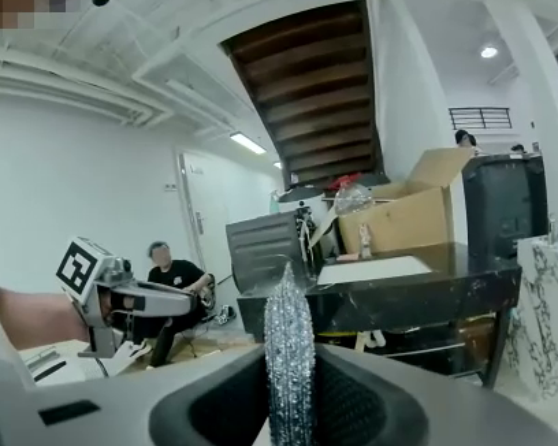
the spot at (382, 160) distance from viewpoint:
2.7 m
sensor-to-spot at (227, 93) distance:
2.5 m
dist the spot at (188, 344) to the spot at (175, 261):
0.8 m
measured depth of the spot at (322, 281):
0.8 m
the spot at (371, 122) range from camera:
2.2 m
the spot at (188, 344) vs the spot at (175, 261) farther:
The spot at (175, 261)
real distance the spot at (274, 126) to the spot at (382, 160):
1.6 m
